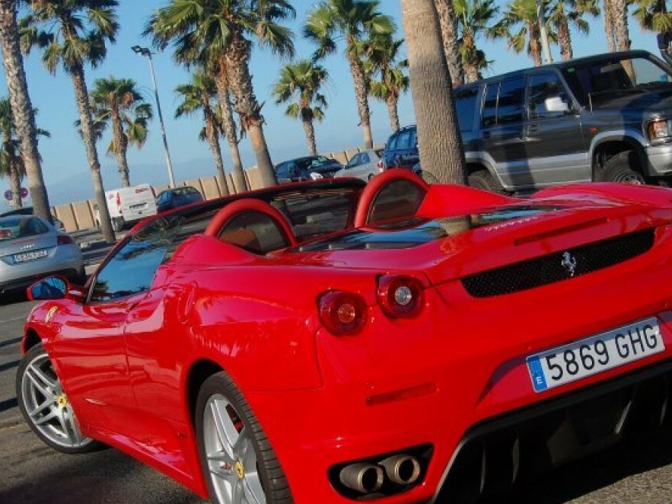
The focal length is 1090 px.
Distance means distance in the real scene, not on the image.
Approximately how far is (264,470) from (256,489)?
10.1 inches

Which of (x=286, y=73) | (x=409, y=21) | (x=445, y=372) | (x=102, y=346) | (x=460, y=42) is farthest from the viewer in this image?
(x=286, y=73)

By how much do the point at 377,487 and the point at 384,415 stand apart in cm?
23

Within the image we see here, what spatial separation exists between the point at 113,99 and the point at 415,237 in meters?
62.9

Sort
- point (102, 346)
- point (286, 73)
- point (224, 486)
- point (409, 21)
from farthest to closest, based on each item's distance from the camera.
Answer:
point (286, 73) → point (409, 21) → point (102, 346) → point (224, 486)

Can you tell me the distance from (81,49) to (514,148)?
100ft

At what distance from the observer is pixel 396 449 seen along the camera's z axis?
3312 millimetres

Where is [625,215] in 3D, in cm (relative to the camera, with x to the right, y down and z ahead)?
(106, -14, 396)

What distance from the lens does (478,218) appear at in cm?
430

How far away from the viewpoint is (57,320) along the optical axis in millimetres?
5673

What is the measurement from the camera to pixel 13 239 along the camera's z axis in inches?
684

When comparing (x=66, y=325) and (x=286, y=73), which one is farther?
(x=286, y=73)

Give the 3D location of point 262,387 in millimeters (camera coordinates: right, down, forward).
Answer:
(-235, 437, 3512)

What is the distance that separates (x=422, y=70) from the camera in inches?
488

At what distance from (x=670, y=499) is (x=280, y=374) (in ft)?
4.71

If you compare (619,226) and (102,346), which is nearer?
(619,226)

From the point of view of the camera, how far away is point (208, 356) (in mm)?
3808

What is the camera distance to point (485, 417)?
11.1 ft

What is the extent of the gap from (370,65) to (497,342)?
48.2 meters

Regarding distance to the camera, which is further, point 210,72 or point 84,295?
point 210,72

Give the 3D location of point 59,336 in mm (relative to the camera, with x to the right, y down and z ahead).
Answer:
(-1402, 431, 5581)

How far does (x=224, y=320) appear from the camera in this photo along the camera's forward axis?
12.3 ft

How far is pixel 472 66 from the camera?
43439 mm
